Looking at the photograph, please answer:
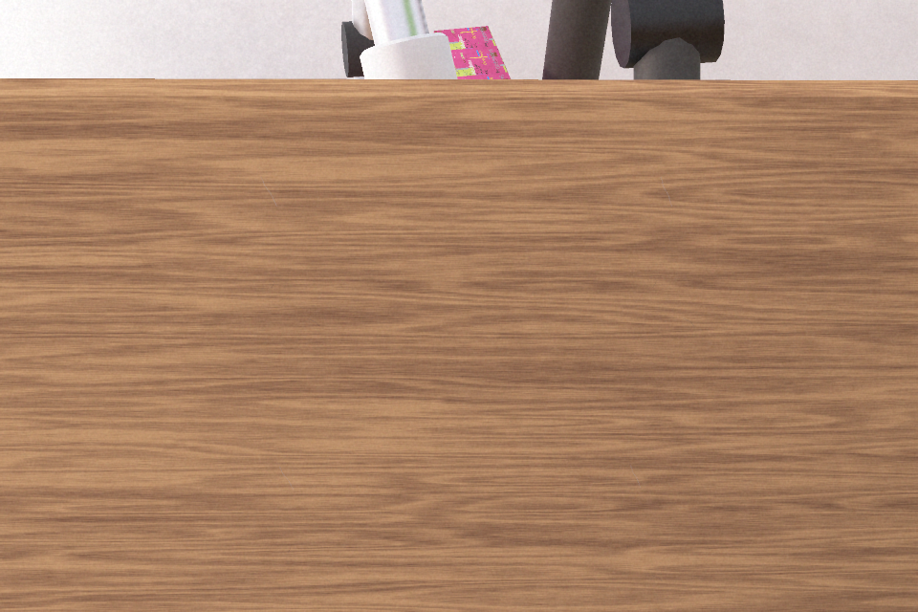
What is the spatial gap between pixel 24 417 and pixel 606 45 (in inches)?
47.52

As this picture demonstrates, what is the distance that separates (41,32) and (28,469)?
1.083 meters

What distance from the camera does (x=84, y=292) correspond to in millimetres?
1232

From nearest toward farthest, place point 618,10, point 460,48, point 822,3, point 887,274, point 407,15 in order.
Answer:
point 887,274, point 407,15, point 618,10, point 460,48, point 822,3

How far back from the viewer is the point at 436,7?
7.479 ft

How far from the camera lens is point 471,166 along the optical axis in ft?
3.852

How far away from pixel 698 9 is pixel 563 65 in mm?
278

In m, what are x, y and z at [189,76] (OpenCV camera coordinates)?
(-0.347, -0.296, 2.335)

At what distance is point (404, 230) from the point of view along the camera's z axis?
1205mm

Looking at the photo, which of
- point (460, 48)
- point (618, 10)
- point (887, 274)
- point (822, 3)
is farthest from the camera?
point (822, 3)

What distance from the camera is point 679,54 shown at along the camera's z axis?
1.565 meters

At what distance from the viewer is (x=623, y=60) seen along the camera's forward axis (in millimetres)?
1593

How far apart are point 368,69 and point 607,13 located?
415mm

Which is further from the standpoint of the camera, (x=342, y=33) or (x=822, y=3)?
(x=822, y=3)

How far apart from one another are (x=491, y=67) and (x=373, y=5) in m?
0.397

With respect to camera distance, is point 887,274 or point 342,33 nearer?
point 887,274

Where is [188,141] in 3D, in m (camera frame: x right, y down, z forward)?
(-0.172, -0.105, 1.157)

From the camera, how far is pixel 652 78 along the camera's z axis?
156.5 cm

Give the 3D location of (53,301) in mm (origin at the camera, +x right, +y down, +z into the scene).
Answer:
(-277, -3, 1237)

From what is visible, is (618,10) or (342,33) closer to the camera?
(618,10)

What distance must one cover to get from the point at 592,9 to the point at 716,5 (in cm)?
21.5

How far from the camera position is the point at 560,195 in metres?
1.190

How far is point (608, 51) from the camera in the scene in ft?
7.629
